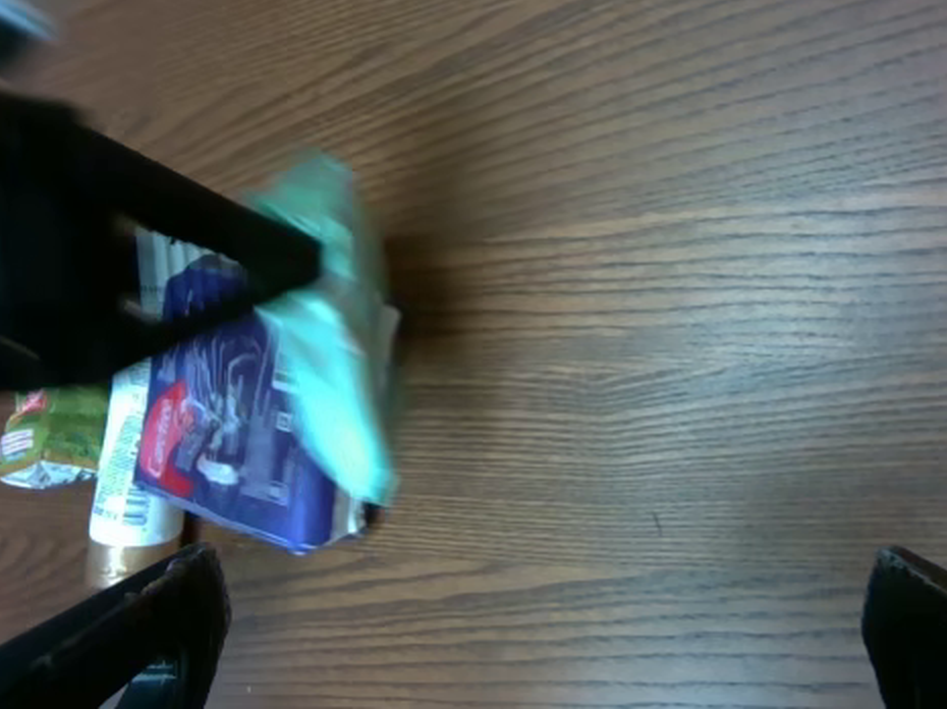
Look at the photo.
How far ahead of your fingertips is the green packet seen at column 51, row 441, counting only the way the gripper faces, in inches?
9.8 in along the approach axis.

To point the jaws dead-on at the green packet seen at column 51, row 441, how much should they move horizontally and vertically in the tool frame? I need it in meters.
The gripper should go 0.288 m to the left and 0.142 m down.

